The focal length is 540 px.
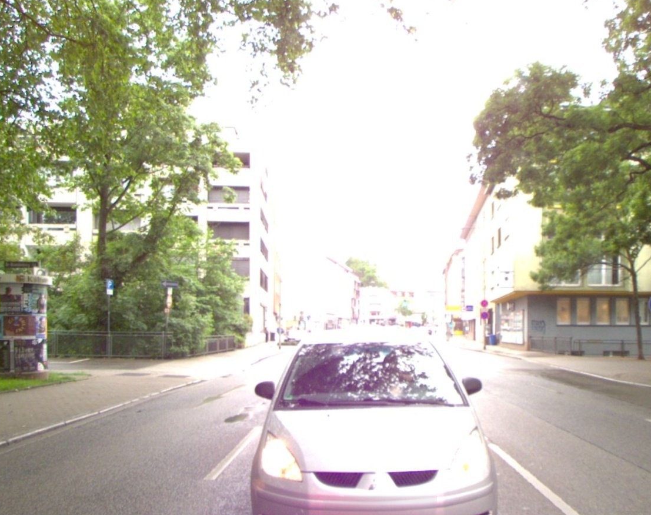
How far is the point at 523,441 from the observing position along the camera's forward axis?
23.5 ft

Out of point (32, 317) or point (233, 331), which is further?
point (233, 331)

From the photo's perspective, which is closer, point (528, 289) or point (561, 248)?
point (561, 248)

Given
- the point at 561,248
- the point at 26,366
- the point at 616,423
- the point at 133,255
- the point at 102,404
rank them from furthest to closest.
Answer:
the point at 133,255, the point at 561,248, the point at 26,366, the point at 102,404, the point at 616,423

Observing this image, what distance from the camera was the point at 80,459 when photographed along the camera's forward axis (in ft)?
22.7

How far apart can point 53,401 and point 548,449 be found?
1030 centimetres

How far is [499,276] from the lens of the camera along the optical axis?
40.6m

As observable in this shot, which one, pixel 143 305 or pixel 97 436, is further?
pixel 143 305

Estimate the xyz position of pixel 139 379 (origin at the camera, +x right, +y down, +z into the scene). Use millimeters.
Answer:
(-5707, 3836, 16518)

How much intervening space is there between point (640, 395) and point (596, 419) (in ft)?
15.7

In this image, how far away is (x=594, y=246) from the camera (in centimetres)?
2492

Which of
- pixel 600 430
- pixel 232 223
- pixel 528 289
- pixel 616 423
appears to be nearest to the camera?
pixel 600 430

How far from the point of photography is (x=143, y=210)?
1233 inches

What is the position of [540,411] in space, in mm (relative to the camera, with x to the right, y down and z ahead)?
(4239, 3017, 9962)

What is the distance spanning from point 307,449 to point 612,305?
35.8m

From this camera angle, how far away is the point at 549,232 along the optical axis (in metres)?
27.7

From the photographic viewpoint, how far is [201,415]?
33.6ft

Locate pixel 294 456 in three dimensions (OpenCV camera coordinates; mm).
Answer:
(-199, 1308, 3382)

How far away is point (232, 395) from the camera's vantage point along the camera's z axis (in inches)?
521

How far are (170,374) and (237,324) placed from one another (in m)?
20.8

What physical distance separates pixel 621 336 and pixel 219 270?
26038 millimetres

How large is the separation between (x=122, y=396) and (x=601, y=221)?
18167mm

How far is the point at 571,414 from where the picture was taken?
32.0 feet
